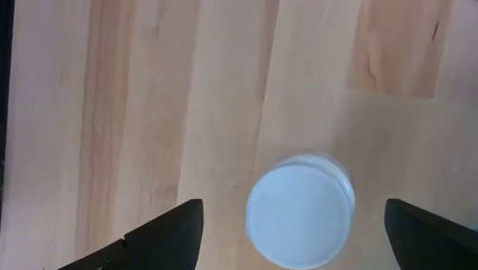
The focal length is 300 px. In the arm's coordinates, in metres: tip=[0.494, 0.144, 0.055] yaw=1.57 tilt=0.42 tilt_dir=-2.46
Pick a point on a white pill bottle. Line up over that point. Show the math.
White pill bottle: at (301, 214)
Where the gripper would land: (301, 215)
Offset right in the image ≈ 0.001 m
Offset up in the image ≈ 0.002 m
Image right, in the arm's axes = (cos(yaw), sin(yaw)) = (cos(1.57), sin(1.57)) = (0.001, 1.000)
Image up, in the arm's axes = (-sin(yaw), cos(yaw)) = (-1.000, 0.001)
Move = offset right × image right + offset up × image up = 0.001 × (0.001, 1.000) + 0.002 × (-1.000, 0.001) = (-0.002, 0.001) m
Target = tip + move = (0.494, 0.144) + (-0.002, 0.001) = (0.492, 0.145) m
Distance to move = √((-0.002)² + 0.001²) = 0.002 m
Already lined up (within 0.02 m)? 0.002 < 0.02, so yes
